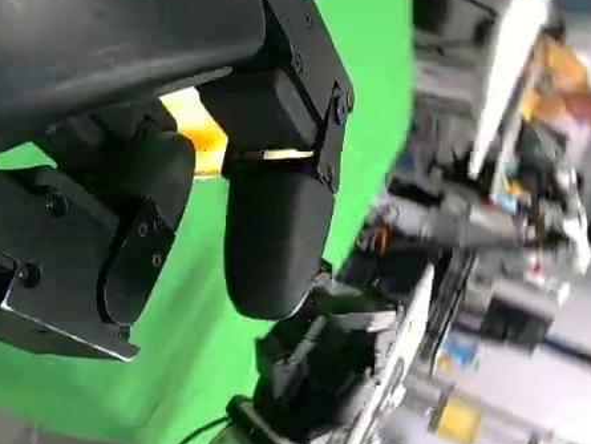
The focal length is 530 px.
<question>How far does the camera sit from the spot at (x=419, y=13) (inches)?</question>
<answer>110.0in</answer>
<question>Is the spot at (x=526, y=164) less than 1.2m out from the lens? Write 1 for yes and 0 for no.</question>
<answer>0</answer>
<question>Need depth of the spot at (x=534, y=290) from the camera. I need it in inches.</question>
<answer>110.7in</answer>
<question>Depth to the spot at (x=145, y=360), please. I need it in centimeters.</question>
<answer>39.3cm</answer>
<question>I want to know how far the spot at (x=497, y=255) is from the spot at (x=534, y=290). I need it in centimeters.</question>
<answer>28.5cm</answer>
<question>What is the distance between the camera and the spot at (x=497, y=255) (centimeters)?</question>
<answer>276.2cm</answer>
